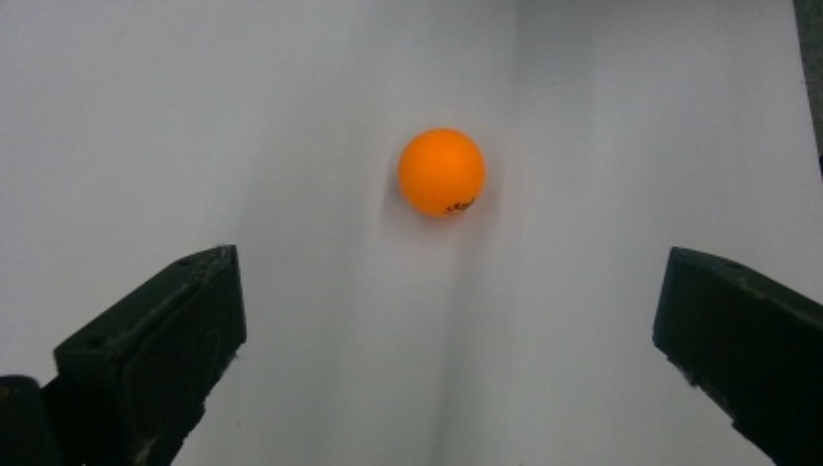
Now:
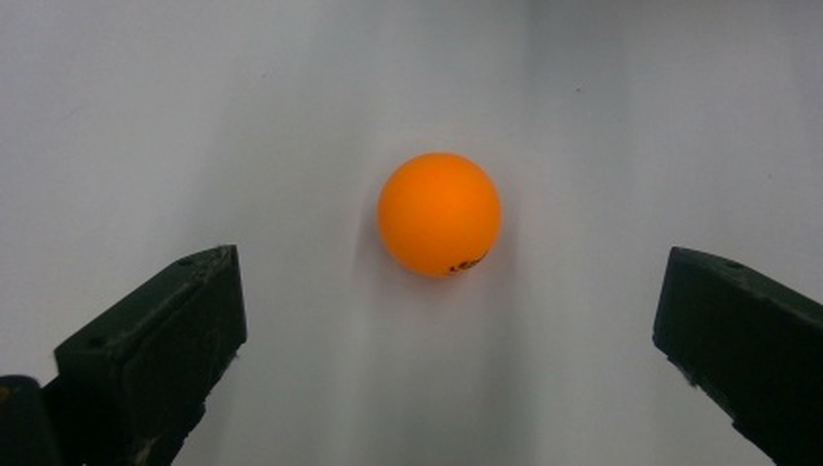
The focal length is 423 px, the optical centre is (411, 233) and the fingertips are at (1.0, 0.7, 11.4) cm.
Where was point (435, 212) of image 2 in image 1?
[437, 168]
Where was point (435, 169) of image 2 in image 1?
[439, 139]
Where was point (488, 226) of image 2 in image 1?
[475, 180]
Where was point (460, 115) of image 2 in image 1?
[461, 102]
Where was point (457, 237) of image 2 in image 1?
[452, 186]
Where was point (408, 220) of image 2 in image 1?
[418, 174]
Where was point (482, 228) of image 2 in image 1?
[471, 181]
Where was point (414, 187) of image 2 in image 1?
[423, 151]
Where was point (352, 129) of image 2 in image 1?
[378, 113]
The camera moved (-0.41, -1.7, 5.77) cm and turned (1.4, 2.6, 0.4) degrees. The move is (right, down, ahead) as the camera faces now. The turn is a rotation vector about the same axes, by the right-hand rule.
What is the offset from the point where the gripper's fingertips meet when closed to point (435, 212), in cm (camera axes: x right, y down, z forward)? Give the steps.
In image 1: (437, 168)
Lens distortion: small
With the camera's turn undone = (437, 168) rotated by (-1.4, -2.6, -0.4) degrees = (417, 179)
Parallax in y = 179 − 212 = -33 px
Pixels from centre = 179 − 233 = -54 px
Depth = (focal length × move down − pixels from centre × move ahead) ÷ parallax = (423 × (-1.7) − (-54) × 5.77) ÷ (-33) = (-719.1 − (-311.58)) ÷ (-33) = -407.52 ÷ (-33) = 12.3 cm
Right of the camera = (x − centre x) × depth ÷ focal length = (435 − 411) × 12.3 ÷ 423 = 0.7 cm
Down from the camera = (y − centre y) × depth ÷ focal length = (212 − 233) × 12.3 ÷ 423 = -0.6 cm
Offset = (right, down, depth) − fingertips = (0.7, -0.6, 12.3) − (1.0, 0.7, 11.4) = (-0.3, -1.3, 0.9) cm
Between the fingers? maybe
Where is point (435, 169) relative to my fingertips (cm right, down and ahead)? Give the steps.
In image 1: (439, 139)
Lens distortion: small
With the camera's turn undone = (439, 139) rotated by (-1.4, -2.6, -0.4) degrees = (419, 150)
Parallax in y = 150 − 169 = -19 px
Pixels from centre = 150 − 233 = -83 px
Depth = (focal length × move down − pixels from centre × move ahead) ÷ parallax = (423 × (-1.7) − (-83) × 5.77) ÷ (-19) = (-719.1 − (-478.91)) ÷ (-19) = -240.19 ÷ (-19) = 12.6 cm
Right of the camera = (x − centre x) × depth ÷ focal length = (435 − 411) × 12.6 ÷ 423 = 0.7 cm
Down from the camera = (y − centre y) × depth ÷ focal length = (169 − 233) × 12.6 ÷ 423 = -1.9 cm
Offset = (right, down, depth) − fingertips = (0.7, -1.9, 12.6) − (1.0, 0.7, 11.4) = (-0.3, -2.6, 1.2) cm
Between the fingers? no
